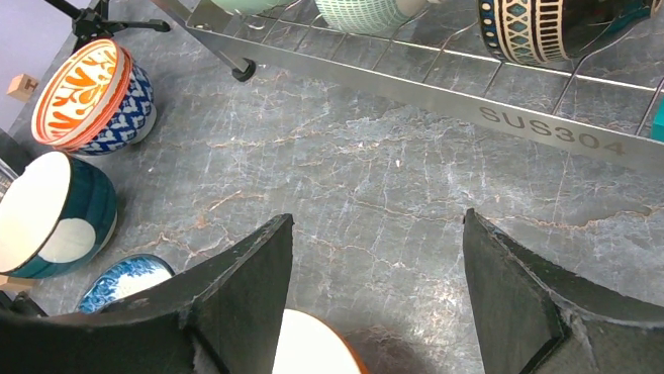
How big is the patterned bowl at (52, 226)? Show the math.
Real size ≈ 10.2 cm
Opposite edges: (26, 277), (83, 162)
Size in the image = sqrt((83 - 26)^2 + (277 - 162)^2) = 128 px
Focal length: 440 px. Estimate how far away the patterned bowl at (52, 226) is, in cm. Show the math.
Depth = focal length * real size / size in the image = 440 * 10.2 / 128 = 35.1 cm
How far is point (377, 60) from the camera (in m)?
0.341
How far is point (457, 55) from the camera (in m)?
0.308
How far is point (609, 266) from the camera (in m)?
0.215
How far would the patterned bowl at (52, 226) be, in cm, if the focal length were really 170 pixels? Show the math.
Depth = focal length * real size / size in the image = 170 * 10.2 / 128 = 13.5 cm
